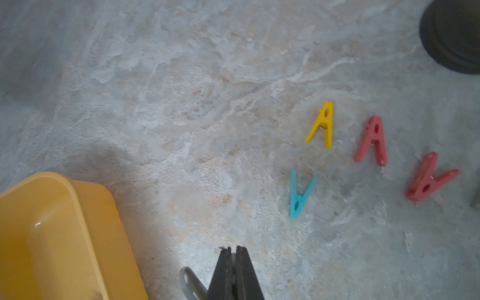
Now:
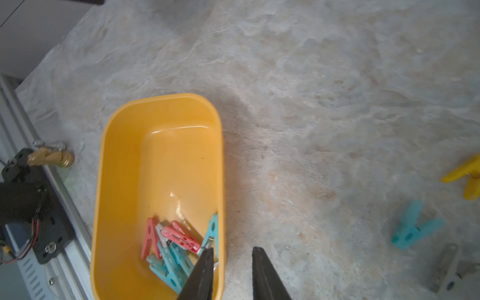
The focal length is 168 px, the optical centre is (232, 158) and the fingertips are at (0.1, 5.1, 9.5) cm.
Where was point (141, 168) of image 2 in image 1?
[38, 267]
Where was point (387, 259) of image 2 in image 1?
[292, 233]
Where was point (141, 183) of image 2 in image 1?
[42, 282]
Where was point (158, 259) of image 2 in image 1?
out of view
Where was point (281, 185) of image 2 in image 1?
[182, 211]
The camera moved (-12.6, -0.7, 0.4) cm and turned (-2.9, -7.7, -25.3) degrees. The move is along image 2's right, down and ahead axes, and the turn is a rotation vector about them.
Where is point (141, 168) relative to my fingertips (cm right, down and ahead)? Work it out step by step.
Same point in image 1: (38, 267)
Lens distortion: small
Without the rotation = (38, 267) rotated by (2.9, 7.7, 25.3) degrees = (65, 168)
Shift in x = 65 − 141 = -76 px
Pixels from centre = 65 − 232 = -167 px
Depth = (focal length × move right − pixels from centre × move ahead) / shift = (168 × (-12.6) − (-167) × 0.4) / (-76) = (-2116.8 − (-66.8)) / (-76) = -2050 / (-76) = 27.0 cm
Right of the camera = (x − centre x) × depth / focal length = (141 − 232) × 27.0 / 168 = -14.6 cm
Down from the camera = (y − centre y) × depth / focal length = (168 − 158) × 27.0 / 168 = 1.6 cm
Offset = (right, down, depth) − fingertips = (-14.6, 1.6, 27.0) − (0.1, 5.1, 9.5) = (-14.7, -3.5, 17.5) cm
If I closed now, would that point be between the fingertips? no
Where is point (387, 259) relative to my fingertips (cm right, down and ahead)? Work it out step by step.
Same point in image 1: (292, 233)
Lens distortion: small
Without the rotation = (292, 233) rotated by (2.9, 7.7, 25.3) degrees = (278, 250)
Shift in x = 278 − 387 = -109 px
Pixels from centre = 278 − 232 = 46 px
Depth = (focal length × move right − pixels from centre × move ahead) / shift = (168 × (-12.6) − 46 × 0.4) / (-109) = (-2116.8 − 18.4) / (-109) = -2135.2 / (-109) = 19.6 cm
Right of the camera ≈ 18.1 cm
Down from the camera ≈ 10.9 cm
Offset = (right, down, depth) − fingertips = (18.1, 10.9, 19.6) − (0.1, 5.1, 9.5) = (18.0, 5.8, 10.1) cm
If I closed now, would that point be between the fingertips? no
